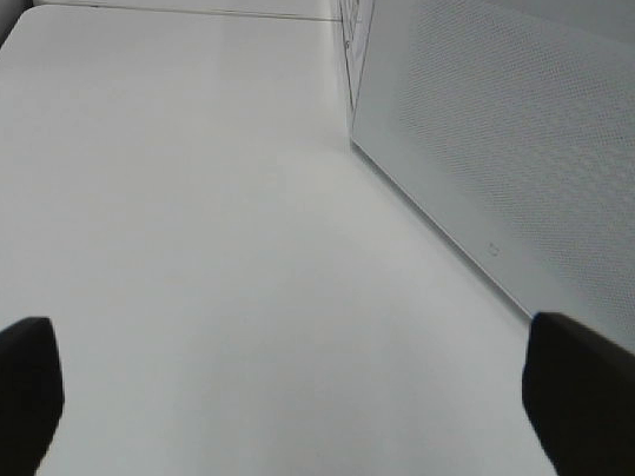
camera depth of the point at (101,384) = 0.360 metres
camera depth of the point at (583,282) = 0.356 metres
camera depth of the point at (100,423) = 0.345 metres
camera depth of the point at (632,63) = 0.277 metres
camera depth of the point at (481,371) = 0.388 metres
